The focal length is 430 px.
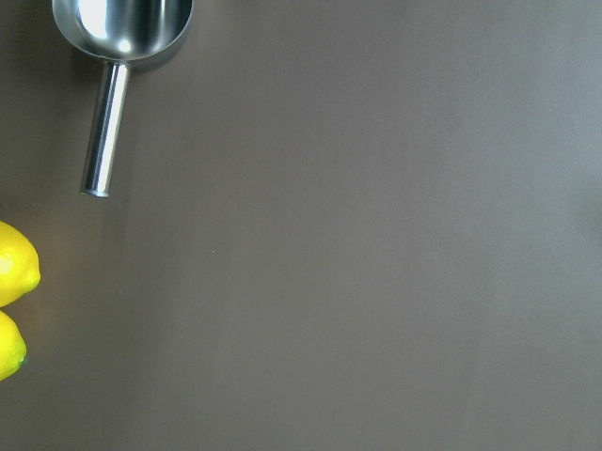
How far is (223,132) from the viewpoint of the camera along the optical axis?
14.04 inches

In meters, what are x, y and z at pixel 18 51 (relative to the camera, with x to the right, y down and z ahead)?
(-0.225, -0.137, 0.343)

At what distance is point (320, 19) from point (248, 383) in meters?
0.310

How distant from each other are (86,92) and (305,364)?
28.7cm

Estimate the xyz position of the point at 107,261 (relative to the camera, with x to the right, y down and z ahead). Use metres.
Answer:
(-0.160, 0.031, 0.358)

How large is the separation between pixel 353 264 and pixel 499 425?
7.74 inches

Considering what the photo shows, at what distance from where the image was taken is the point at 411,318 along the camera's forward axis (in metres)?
0.375

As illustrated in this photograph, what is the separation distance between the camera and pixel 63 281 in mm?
356

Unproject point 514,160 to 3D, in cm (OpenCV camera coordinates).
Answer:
(18.1, -5.5, 37.2)

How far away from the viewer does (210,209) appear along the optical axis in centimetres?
36.0

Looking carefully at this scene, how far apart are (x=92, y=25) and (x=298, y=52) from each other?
0.511ft

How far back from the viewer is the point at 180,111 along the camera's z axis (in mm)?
354

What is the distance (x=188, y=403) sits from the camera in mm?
368

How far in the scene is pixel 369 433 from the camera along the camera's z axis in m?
0.379

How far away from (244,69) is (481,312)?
288 millimetres

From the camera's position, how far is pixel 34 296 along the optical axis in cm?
35.6

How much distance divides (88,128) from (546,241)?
1.301ft

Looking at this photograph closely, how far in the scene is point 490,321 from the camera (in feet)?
1.245
